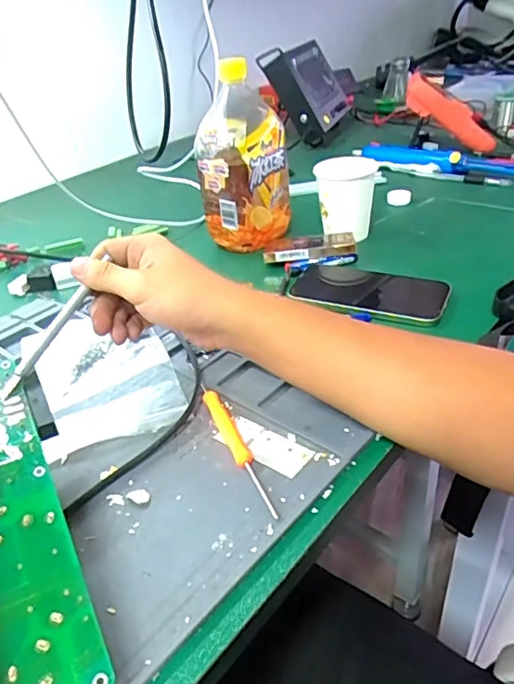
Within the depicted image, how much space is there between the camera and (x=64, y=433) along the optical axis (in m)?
0.401

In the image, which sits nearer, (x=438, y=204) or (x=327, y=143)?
(x=438, y=204)

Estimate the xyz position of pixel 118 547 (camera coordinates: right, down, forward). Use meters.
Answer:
(-0.082, 0.122, 0.321)

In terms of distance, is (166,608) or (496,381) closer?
(166,608)

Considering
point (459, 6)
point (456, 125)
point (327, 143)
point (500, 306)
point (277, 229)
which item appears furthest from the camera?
point (459, 6)

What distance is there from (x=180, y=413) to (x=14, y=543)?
161mm

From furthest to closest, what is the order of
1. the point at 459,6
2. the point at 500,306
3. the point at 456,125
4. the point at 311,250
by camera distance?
the point at 459,6 → the point at 456,125 → the point at 311,250 → the point at 500,306

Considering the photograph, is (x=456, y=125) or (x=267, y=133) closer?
(x=267, y=133)

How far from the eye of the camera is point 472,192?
750 millimetres

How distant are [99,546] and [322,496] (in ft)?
0.452

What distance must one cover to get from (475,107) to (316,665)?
1075 millimetres

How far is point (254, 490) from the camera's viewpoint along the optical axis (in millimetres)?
342

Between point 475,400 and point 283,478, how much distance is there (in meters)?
0.131

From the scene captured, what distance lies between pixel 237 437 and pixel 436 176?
0.612 metres

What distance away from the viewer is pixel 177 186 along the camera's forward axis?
35.03 inches

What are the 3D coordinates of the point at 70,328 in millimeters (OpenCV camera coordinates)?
(-179, -13, 522)

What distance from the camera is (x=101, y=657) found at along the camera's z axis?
0.785 feet

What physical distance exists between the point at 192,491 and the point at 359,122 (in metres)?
1.019

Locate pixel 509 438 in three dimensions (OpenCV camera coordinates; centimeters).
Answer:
(15.5, 6.0, 33.2)

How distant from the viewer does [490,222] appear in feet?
2.186

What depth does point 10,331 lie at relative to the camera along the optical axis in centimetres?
53.0

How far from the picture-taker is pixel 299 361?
37.1 cm

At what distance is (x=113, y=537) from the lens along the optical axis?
32.7 cm
